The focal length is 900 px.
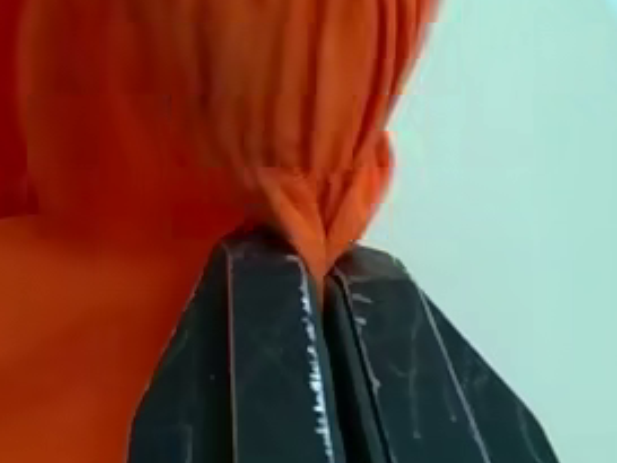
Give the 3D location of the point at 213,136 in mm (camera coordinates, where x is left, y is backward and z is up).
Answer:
(9, -85, 9)

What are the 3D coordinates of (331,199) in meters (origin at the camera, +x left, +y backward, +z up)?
(-0.002, -0.085, 0.003)

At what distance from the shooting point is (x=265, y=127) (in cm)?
8.3

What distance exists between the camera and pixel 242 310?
0.235 ft

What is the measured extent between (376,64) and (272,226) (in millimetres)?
18

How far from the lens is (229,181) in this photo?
0.087 metres

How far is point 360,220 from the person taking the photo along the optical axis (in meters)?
0.086

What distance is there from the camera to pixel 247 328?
7.0 centimetres

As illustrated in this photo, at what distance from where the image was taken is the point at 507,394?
70mm

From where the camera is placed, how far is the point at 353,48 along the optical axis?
81mm

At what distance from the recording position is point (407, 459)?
0.063 m

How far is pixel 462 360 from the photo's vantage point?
2.81 inches

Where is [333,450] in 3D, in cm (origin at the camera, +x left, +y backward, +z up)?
(-0.2, -6.2, -1.5)
